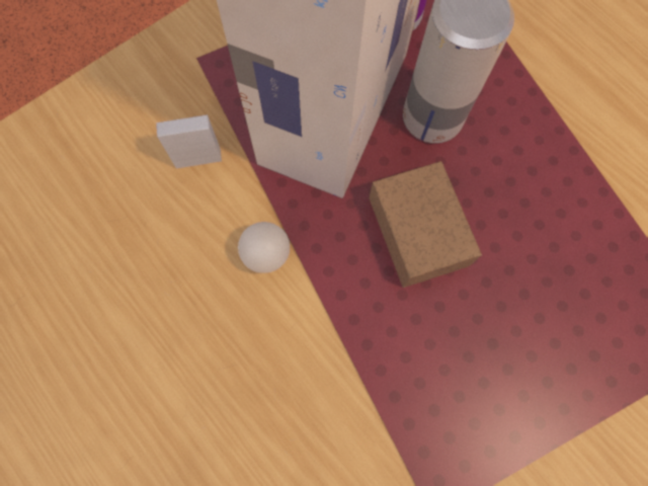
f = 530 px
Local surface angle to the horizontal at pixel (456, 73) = 90°
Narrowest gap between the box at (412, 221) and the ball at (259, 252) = 7.5 cm
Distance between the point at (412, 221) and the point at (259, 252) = 11.7 cm
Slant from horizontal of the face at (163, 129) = 1°
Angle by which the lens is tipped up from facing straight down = 17°
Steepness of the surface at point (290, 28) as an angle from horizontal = 90°
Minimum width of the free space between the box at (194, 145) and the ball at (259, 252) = 7.2 cm
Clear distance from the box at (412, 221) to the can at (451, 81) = 3.1 cm
